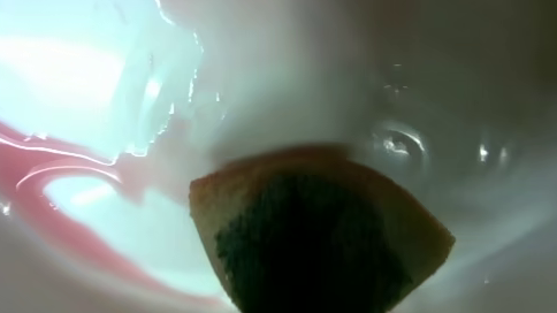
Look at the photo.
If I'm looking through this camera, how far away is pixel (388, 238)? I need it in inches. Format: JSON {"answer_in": 3.0}
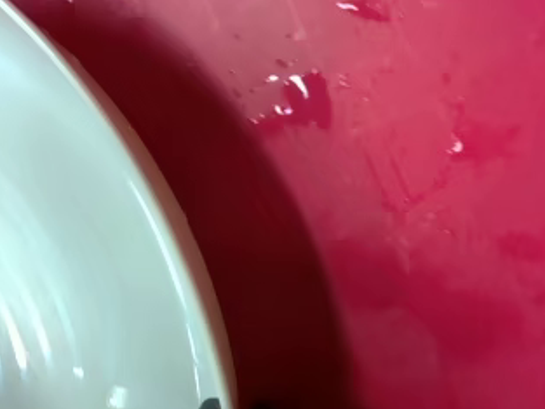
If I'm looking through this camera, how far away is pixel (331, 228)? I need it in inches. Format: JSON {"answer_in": 3.4}
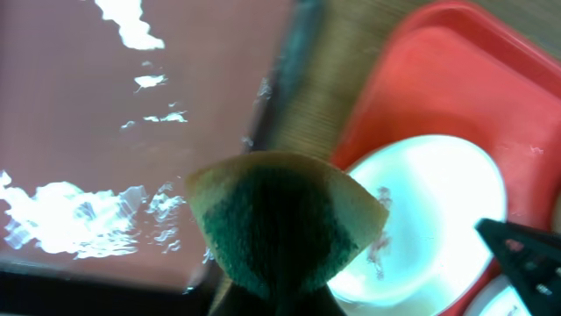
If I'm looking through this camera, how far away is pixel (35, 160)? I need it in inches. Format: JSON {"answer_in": 7.4}
